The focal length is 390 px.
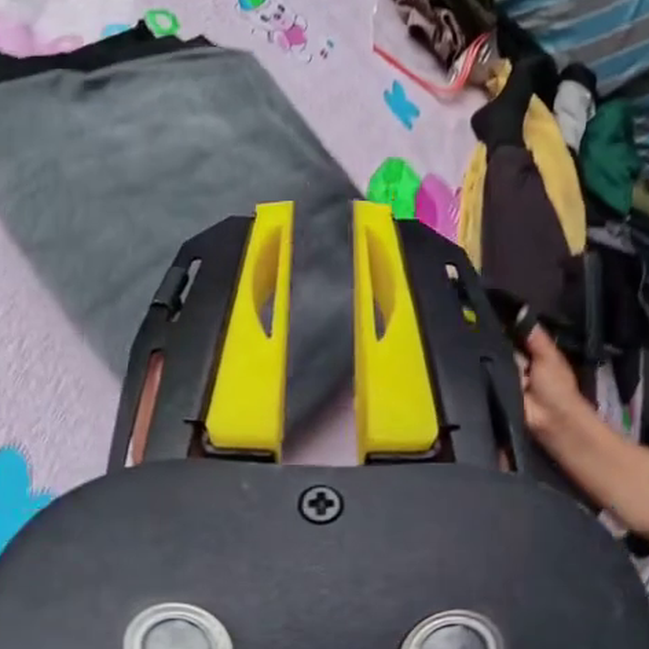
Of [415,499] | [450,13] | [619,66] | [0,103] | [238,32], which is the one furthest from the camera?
[619,66]

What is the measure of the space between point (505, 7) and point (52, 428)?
124.0 cm

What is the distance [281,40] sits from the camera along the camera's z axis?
0.39m

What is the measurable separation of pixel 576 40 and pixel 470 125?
546mm

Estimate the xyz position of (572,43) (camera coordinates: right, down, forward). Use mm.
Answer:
(704, -702, 732)

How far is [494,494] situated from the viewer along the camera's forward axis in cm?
5.7

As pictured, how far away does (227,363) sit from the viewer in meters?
0.08

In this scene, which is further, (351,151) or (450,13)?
(450,13)

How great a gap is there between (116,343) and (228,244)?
0.20 metres

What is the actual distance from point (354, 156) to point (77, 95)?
1.011ft

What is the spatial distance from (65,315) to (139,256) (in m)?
0.07

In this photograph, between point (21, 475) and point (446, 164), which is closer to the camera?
point (21, 475)

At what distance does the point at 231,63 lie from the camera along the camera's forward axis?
32.1cm

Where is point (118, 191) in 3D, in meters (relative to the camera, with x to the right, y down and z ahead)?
(-0.157, -0.093, 0.255)

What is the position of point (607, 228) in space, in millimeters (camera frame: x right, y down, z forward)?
(775, -207, 877)

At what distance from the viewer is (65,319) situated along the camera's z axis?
0.23m

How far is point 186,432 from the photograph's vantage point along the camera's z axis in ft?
0.22

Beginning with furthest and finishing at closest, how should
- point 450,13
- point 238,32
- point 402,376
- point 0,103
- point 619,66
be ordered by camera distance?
1. point 619,66
2. point 450,13
3. point 238,32
4. point 0,103
5. point 402,376

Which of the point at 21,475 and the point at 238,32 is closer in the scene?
the point at 21,475

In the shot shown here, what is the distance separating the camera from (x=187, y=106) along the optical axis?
0.29 m

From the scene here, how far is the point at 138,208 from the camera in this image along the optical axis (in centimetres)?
26.4

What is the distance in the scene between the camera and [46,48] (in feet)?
0.72

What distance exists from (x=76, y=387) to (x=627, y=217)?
1288 millimetres
